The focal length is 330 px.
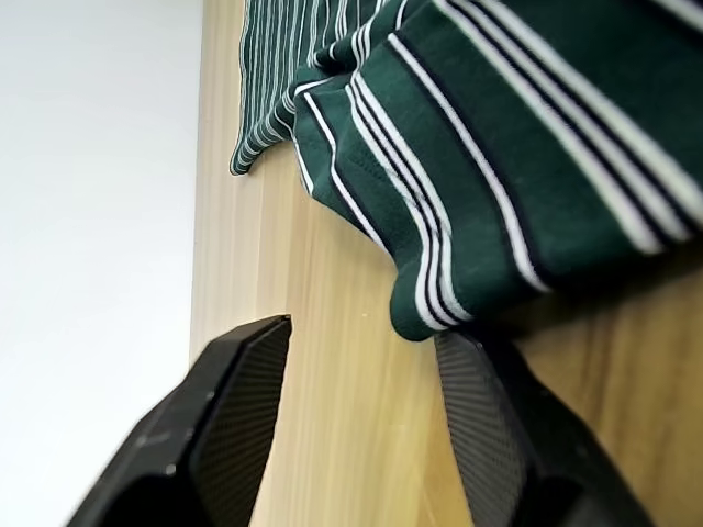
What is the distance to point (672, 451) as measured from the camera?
64 millimetres

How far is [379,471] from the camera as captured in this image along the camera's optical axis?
0.456ft

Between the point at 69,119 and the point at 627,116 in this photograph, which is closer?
the point at 627,116

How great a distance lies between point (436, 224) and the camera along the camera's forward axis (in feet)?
0.29

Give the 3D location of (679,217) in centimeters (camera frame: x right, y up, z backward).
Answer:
(5.2, 1.1, -5.3)

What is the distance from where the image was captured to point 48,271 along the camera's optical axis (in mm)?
516

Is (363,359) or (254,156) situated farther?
(254,156)

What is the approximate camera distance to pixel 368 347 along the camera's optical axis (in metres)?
0.15

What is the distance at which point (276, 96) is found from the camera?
0.754ft

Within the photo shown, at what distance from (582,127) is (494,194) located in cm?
1.9

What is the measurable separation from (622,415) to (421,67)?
9.6 cm

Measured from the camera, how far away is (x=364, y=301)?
0.15m

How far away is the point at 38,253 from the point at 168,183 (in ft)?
0.72

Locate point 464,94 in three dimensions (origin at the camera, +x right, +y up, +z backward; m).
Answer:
(0.026, 0.046, -0.081)

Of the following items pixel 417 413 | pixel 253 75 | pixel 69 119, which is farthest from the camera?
pixel 69 119

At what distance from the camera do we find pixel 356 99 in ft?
0.34

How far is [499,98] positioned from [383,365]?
3.93 inches

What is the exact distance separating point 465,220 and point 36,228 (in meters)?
0.67

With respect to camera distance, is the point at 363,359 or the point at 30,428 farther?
the point at 30,428

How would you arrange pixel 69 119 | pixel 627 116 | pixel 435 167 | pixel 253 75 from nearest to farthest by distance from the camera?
pixel 627 116 → pixel 435 167 → pixel 253 75 → pixel 69 119

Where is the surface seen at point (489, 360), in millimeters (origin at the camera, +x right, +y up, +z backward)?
(27, -16, -68)

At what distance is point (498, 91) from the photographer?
75 millimetres
